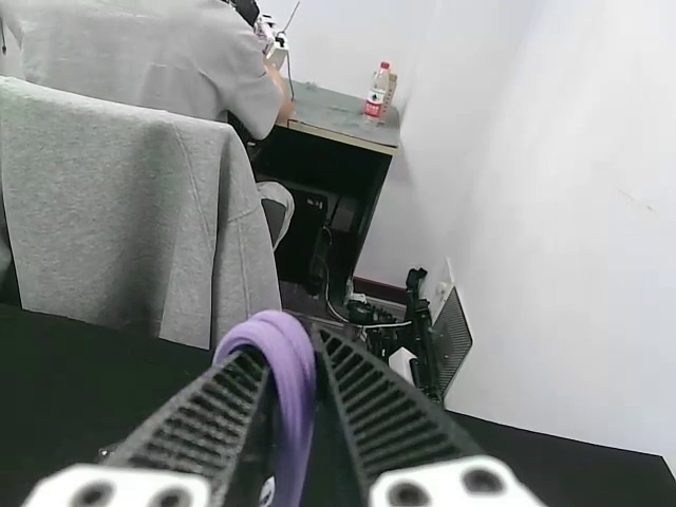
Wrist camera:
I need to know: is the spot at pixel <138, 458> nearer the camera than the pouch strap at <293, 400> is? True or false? True.
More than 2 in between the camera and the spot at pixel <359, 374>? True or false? True.
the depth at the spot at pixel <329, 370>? 0.113 m.
